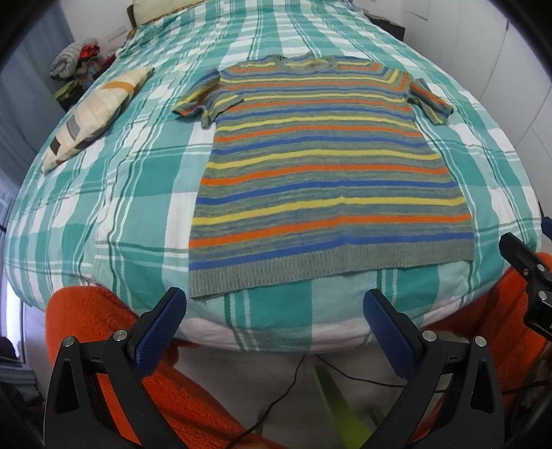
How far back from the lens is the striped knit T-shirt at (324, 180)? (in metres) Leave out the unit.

0.250

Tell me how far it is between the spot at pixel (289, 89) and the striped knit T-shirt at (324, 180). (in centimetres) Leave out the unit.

23.0

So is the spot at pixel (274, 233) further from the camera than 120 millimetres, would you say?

Yes.

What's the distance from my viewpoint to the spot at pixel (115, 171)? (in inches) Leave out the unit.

11.5

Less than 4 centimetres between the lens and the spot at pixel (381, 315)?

No.

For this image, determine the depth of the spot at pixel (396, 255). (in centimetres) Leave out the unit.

21.3

